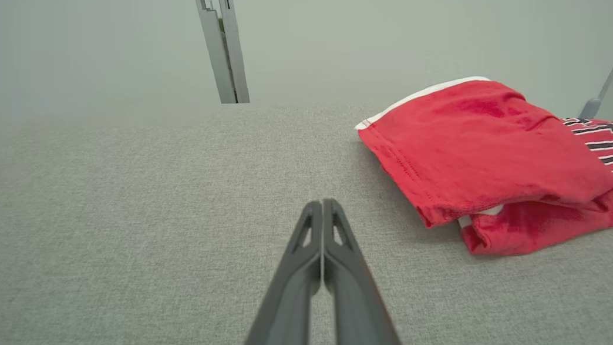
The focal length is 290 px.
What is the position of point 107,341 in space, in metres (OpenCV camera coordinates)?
(-0.119, 0.101, 0.166)

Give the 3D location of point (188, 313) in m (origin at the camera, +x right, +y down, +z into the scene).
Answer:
(-0.074, 0.088, 0.177)

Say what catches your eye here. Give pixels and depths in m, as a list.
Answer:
- garment (500, 157): 0.202 m

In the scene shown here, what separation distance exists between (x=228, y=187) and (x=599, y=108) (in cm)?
103.4

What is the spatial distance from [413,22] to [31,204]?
2.447ft

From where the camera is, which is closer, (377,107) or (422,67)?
(377,107)

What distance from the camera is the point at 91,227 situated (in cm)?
23.4

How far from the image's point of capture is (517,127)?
24.0cm

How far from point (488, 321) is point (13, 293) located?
31.5cm

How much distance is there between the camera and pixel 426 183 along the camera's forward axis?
20.5cm

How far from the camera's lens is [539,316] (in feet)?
0.548

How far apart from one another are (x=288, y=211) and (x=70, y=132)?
34.8 cm

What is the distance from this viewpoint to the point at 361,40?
690mm

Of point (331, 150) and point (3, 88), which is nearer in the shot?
point (331, 150)

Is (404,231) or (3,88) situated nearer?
(404,231)

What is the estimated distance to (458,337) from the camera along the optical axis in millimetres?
161

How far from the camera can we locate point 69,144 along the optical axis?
1.167 feet

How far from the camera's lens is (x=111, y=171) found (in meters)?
0.296
